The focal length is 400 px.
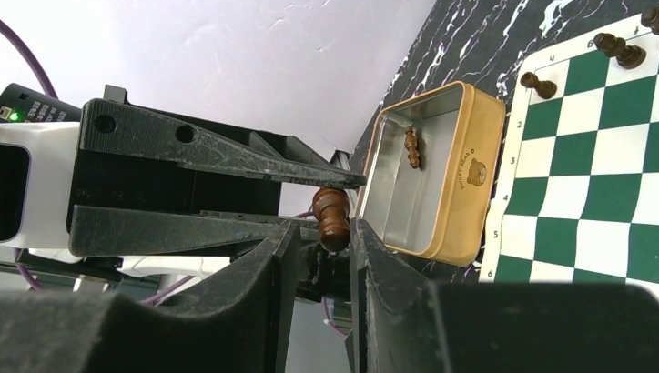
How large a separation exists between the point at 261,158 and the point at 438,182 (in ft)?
1.123

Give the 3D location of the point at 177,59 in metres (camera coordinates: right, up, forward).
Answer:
(-0.249, 0.209, 0.652)

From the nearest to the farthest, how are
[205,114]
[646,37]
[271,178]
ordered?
[271,178], [646,37], [205,114]

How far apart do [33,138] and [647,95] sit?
0.376 metres

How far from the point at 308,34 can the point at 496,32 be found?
318 mm

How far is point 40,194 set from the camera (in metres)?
0.178

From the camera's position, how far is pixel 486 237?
37.6cm

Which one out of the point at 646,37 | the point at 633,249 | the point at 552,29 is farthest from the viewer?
the point at 552,29

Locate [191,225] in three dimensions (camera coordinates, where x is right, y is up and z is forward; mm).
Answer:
(-60, -17, 173)

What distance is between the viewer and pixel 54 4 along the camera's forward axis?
0.581 m

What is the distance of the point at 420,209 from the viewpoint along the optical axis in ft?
1.608

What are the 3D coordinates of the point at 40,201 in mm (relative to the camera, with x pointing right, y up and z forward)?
(-128, -7, 178)

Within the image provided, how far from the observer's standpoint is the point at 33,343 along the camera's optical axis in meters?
0.032

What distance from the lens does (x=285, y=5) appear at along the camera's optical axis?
627mm

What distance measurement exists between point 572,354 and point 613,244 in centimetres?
29.9

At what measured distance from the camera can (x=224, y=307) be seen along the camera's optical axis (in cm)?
6.4

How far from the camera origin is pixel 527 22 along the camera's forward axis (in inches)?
16.02

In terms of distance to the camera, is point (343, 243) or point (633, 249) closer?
point (343, 243)

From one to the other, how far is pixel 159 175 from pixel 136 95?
565 mm

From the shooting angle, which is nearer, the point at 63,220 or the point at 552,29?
the point at 63,220

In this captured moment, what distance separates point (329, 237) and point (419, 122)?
0.432 meters

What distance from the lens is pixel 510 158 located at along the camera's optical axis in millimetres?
377
